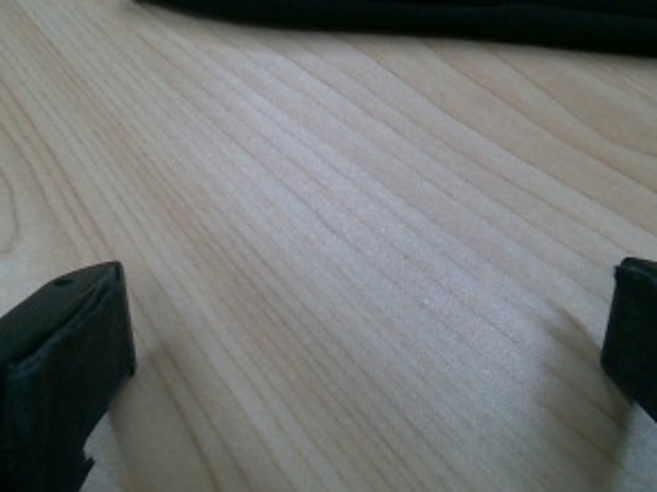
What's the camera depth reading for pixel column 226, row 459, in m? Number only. 0.091
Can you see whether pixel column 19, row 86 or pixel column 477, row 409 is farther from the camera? pixel column 19, row 86
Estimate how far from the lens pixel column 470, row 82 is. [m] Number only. 0.135
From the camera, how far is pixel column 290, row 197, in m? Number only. 0.116
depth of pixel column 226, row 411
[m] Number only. 0.094
